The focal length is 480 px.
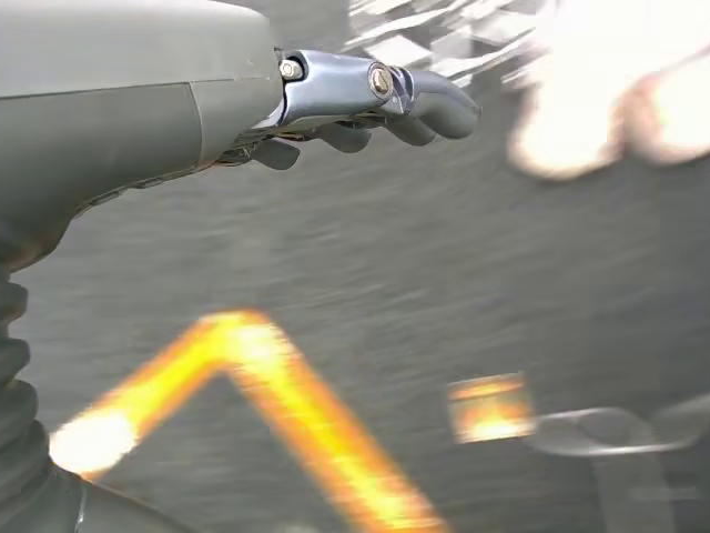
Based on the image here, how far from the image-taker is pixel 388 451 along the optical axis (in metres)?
0.707

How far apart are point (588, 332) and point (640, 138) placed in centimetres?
42.1

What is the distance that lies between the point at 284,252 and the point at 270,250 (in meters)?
0.027

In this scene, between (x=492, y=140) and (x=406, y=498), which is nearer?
(x=406, y=498)

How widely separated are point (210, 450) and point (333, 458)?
7.32 inches

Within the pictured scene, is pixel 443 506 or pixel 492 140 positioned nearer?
pixel 443 506

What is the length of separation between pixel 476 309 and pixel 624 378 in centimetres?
24.5

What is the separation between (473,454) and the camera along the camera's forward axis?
0.702 meters

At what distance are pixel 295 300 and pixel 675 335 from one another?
618mm

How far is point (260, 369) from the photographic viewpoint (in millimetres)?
760

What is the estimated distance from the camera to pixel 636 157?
912 millimetres

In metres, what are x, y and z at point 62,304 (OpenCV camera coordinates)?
(-0.507, 0.066, 0.818)

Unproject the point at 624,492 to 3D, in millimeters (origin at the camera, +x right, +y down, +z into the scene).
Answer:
(382, 321, 674)

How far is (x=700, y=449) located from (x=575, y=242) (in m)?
0.361

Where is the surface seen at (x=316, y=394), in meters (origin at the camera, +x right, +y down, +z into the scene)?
(-0.060, 0.199, 0.742)

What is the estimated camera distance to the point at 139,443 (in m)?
0.716

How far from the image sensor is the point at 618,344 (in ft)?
2.493

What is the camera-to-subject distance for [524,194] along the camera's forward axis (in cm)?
88.3

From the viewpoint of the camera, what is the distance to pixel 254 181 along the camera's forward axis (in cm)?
92.1

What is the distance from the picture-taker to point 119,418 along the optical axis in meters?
0.730
